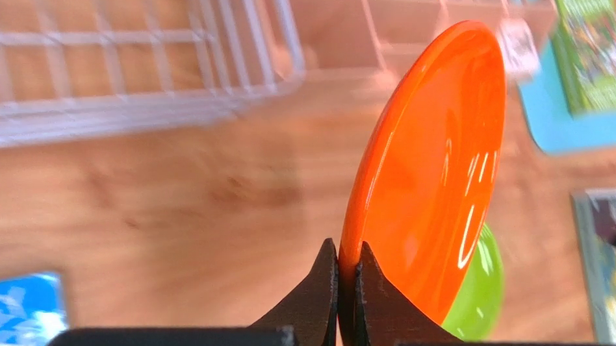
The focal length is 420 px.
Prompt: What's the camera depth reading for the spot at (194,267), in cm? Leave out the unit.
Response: 31.0

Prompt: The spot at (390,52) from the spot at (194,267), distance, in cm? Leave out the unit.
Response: 23.2

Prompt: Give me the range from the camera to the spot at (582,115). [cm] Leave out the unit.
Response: 54.9

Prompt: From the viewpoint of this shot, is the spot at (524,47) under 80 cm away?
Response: Yep

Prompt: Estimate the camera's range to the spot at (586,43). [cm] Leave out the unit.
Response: 54.0

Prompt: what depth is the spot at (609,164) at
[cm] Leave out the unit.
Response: 55.4

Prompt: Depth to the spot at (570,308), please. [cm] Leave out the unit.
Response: 46.4

